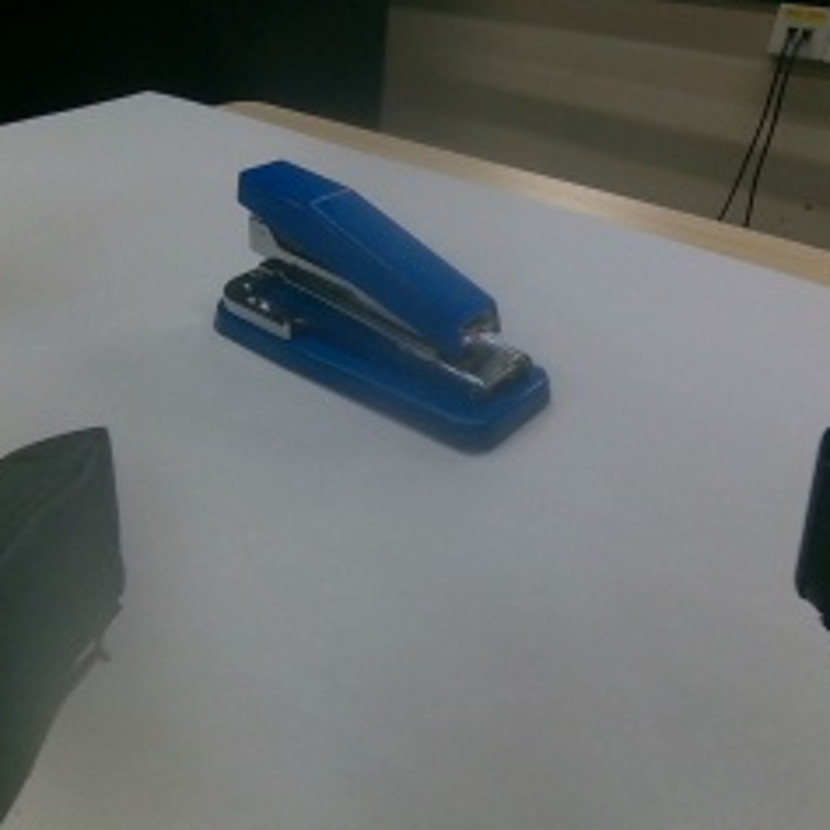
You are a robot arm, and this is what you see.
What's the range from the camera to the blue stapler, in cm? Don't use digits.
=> Twenty-seven centimetres
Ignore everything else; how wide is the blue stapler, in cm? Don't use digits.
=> Six centimetres
